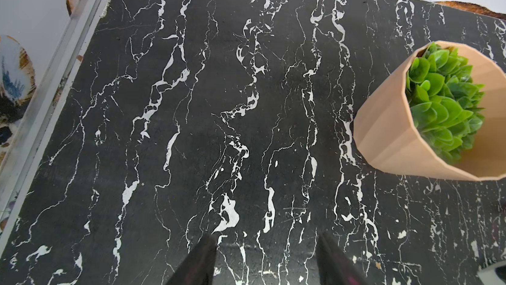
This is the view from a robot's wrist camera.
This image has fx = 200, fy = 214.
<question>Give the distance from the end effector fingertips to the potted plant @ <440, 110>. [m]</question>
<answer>0.196</answer>
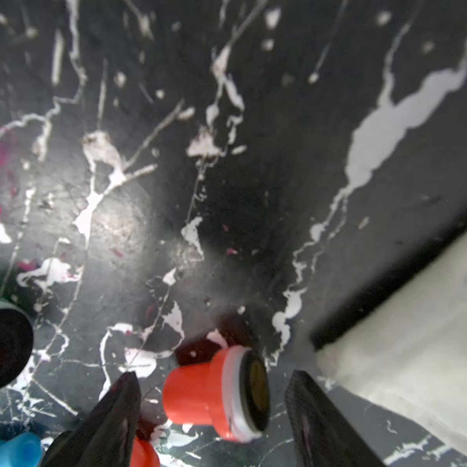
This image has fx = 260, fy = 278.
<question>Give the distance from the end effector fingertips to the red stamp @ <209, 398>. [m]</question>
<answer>0.017</answer>
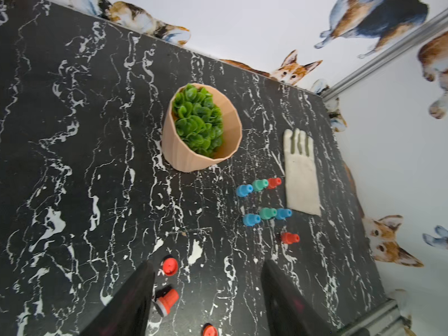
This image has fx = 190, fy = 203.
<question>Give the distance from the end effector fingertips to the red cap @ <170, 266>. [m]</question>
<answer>0.271</answer>
